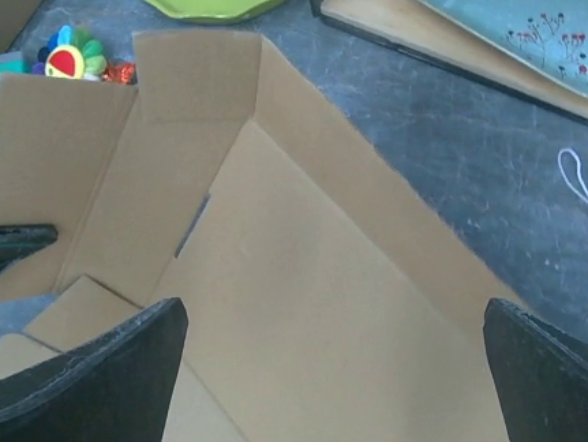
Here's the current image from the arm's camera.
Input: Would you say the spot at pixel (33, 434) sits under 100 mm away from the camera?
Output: Yep
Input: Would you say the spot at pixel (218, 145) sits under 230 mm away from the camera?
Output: Nope
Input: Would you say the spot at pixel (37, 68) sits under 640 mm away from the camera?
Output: Yep
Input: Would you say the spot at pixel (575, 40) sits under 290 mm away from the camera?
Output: Nope
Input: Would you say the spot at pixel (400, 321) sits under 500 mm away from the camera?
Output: Yep
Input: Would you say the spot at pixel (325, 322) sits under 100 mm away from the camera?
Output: Nope
